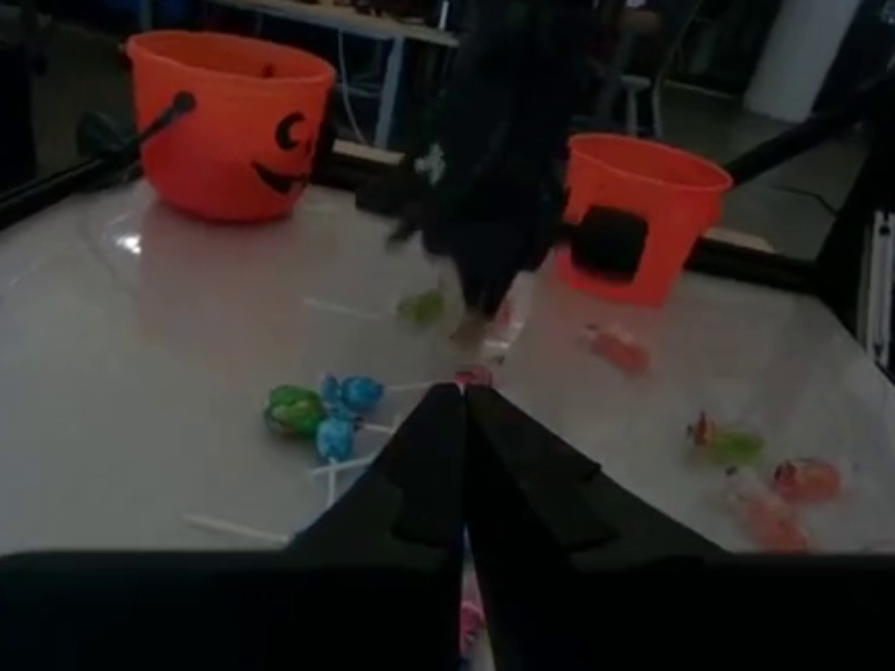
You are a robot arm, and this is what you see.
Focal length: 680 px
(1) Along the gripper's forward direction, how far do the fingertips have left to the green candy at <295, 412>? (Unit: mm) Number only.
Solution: 225
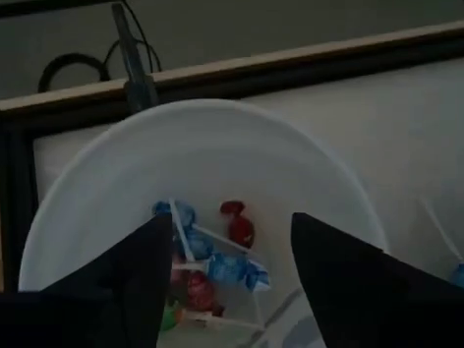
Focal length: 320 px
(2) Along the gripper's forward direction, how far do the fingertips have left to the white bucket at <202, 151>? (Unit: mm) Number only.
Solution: 77
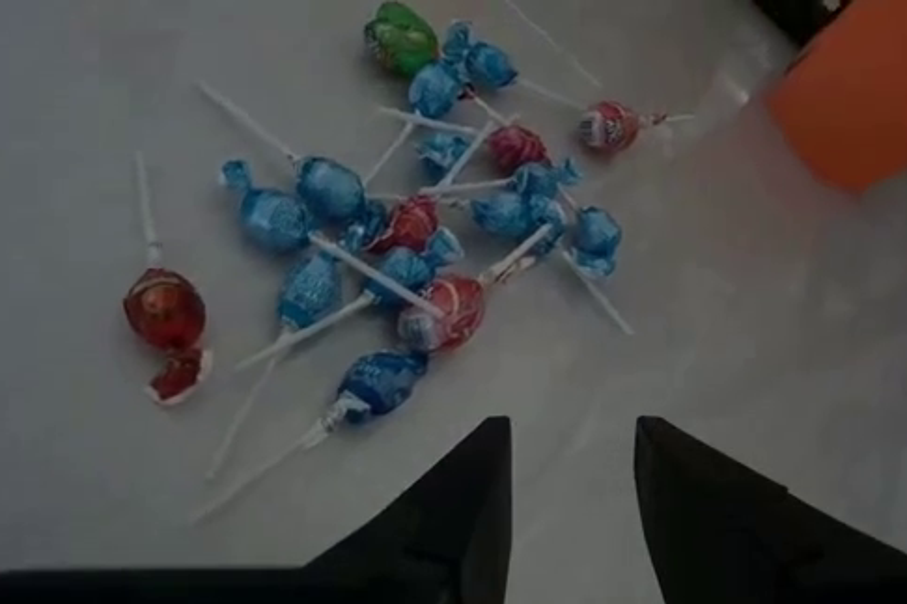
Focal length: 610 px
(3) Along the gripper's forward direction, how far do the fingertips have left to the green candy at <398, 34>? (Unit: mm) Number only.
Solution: 198
